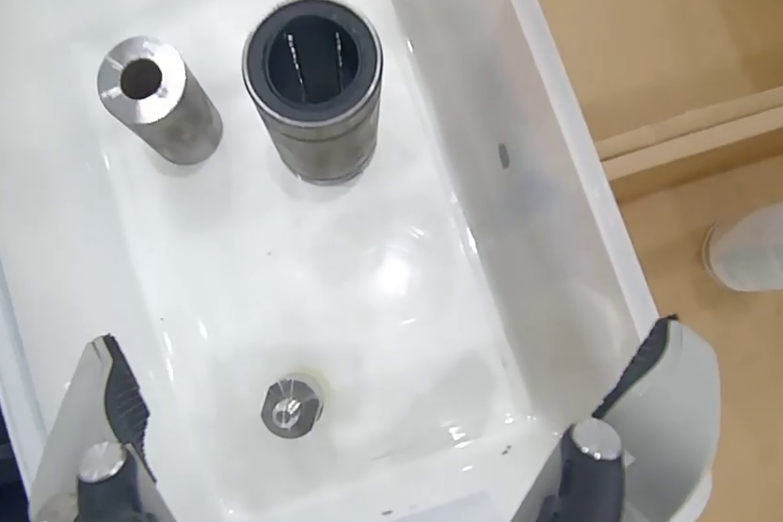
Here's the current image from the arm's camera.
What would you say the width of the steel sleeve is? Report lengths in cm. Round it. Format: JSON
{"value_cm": 3}
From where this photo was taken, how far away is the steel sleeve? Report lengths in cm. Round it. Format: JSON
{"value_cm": 18}
